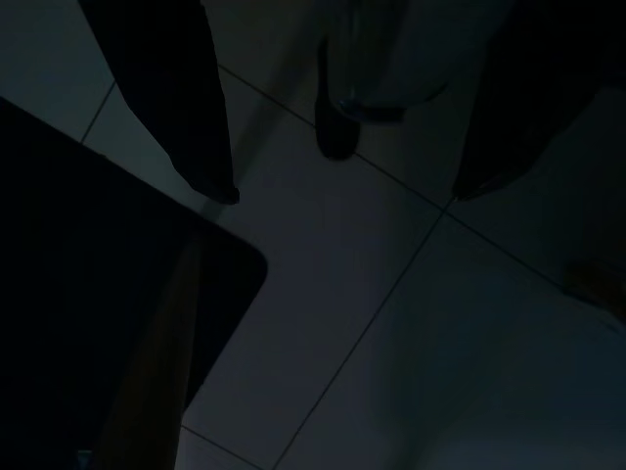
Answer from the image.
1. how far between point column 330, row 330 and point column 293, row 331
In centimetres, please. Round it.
7 cm
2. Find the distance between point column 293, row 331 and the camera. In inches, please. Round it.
28 in
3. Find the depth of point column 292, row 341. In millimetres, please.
703 mm
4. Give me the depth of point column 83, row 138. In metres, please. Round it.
0.63 m
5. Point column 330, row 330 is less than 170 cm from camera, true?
yes
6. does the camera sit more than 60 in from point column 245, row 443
no
